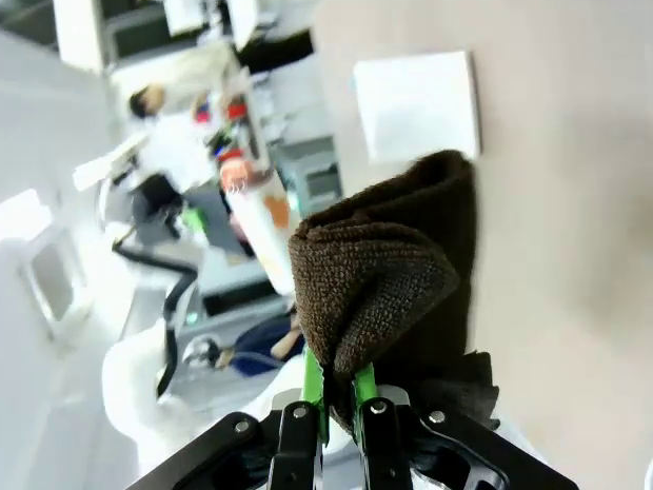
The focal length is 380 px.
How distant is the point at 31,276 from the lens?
2.058 metres

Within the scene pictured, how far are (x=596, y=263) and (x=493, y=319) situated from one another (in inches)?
7.22

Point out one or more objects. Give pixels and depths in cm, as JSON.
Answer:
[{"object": "cloth", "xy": [388, 272], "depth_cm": 11.8}]

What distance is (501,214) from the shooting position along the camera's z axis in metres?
0.360

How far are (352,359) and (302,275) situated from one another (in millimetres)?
31

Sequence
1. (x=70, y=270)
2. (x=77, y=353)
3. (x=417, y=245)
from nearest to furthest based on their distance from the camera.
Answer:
(x=417, y=245) < (x=77, y=353) < (x=70, y=270)

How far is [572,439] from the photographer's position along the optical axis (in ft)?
0.996

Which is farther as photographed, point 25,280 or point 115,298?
point 115,298

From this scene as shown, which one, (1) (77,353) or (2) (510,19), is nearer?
(2) (510,19)

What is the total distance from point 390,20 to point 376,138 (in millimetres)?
183

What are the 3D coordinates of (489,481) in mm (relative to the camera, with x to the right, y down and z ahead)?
(39, 55, 72)

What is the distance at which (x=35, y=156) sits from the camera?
248.7 cm

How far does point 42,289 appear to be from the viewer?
2.162 meters

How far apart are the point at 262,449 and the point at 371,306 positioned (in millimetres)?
55

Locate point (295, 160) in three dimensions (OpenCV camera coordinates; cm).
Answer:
(-18.5, -50.4, 224.6)

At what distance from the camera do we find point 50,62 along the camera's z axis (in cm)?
303.3

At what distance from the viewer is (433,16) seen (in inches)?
13.86

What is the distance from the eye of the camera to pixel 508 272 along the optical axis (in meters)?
0.371
